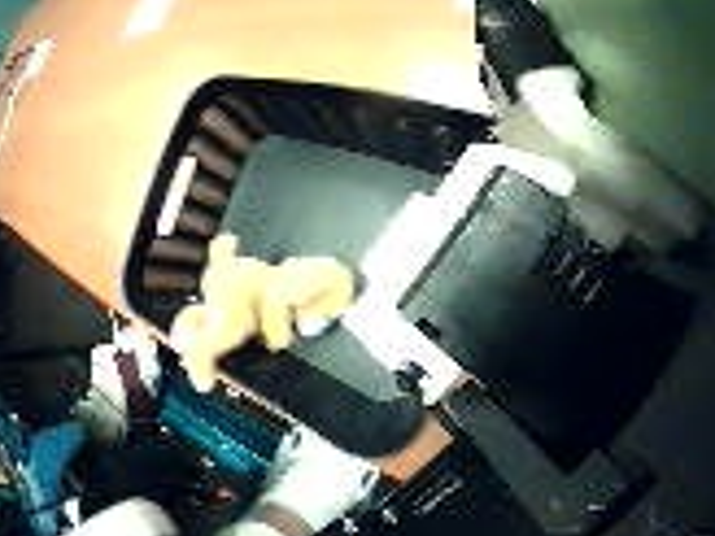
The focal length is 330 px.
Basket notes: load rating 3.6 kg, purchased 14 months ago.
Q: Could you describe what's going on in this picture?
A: A soft-looking yellow object sits at the edge of a dark basket with slatted sides, which rests on an orange surface. A black and white device reaches in from the right, and blurry white, blue and black items are visible at the lower left.
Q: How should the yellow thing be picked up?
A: Gently, around its middle.
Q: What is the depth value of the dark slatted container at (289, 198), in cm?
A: Its depth is about 43.7 cm.
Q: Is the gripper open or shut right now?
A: It's hard to tell from this view, because the gripper's jaws can't be made out clearly.
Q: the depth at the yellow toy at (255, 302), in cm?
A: I'd estimate 30.4 cm.
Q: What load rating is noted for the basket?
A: The basket's load rating is 3.6 kg.
